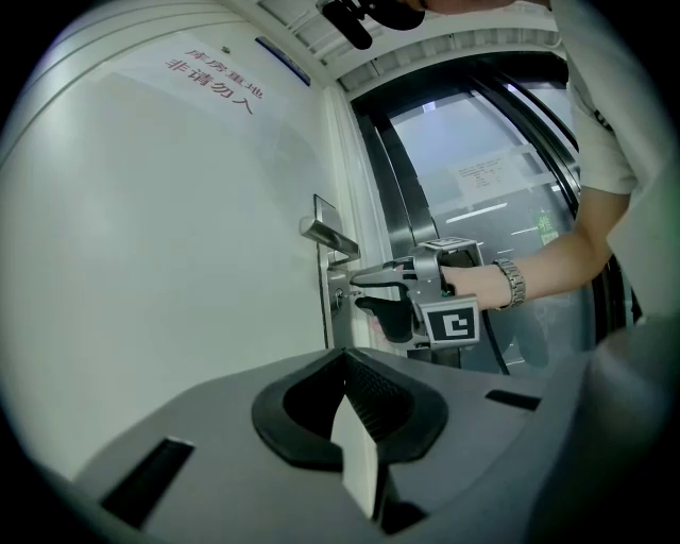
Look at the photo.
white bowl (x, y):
not found
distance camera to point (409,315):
7.2 inches
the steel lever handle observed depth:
7.5 inches
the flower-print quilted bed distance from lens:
not in the image
